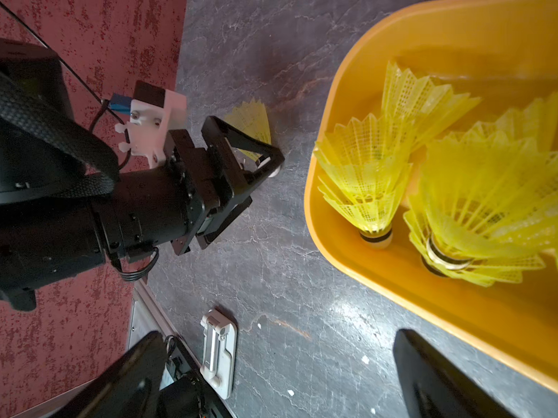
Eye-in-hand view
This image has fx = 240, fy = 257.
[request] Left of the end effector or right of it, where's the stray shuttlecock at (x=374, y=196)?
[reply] Easy: right.
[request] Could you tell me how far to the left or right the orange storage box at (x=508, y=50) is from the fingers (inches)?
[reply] For the orange storage box at (x=508, y=50): 5.3 inches to the right.
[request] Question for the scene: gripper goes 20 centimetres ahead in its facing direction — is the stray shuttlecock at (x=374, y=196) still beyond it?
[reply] no
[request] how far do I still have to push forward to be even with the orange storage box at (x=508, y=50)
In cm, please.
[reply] Looks like 10.4 centimetres.
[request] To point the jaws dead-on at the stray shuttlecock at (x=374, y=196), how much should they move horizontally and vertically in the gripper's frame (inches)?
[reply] The sideways and vertical offset from the gripper's axis to the stray shuttlecock at (x=374, y=196) is 2.4 inches to the right and 1.0 inches up.
